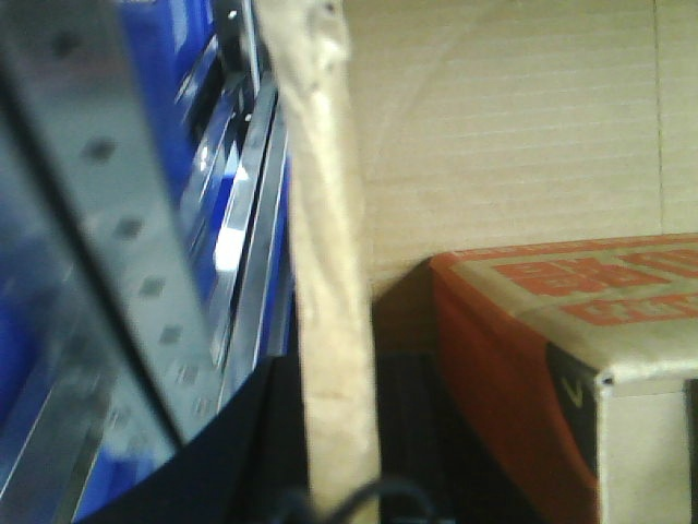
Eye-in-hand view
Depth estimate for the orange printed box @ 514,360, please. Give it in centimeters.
16.9 cm
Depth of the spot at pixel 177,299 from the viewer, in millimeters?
314 mm
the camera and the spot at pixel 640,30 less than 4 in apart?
no
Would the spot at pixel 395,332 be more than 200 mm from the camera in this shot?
yes
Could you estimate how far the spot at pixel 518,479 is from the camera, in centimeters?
18.7 cm
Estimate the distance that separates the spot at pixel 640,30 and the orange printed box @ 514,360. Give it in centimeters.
18.1 cm
